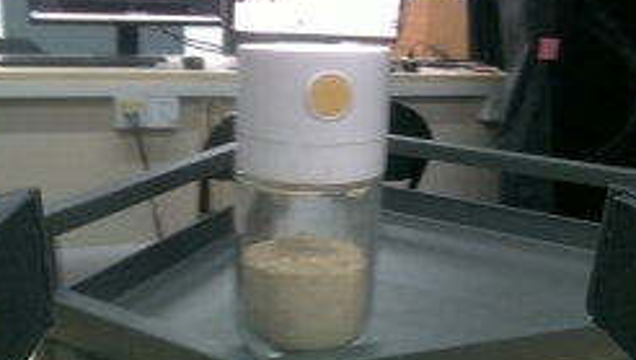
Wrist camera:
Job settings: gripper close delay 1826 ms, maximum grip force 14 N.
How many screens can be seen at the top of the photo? Two screens
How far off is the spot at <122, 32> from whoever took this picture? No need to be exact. 6 feet
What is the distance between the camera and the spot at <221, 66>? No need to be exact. 5 feet
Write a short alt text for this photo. A clear container with a white top stands in front of a grey tray, with a desk and screens behind it.
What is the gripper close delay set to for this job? The gripper close delay is set to 1826 ms.
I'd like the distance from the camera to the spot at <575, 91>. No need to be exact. 5 feet
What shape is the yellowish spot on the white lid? Round, like a disc
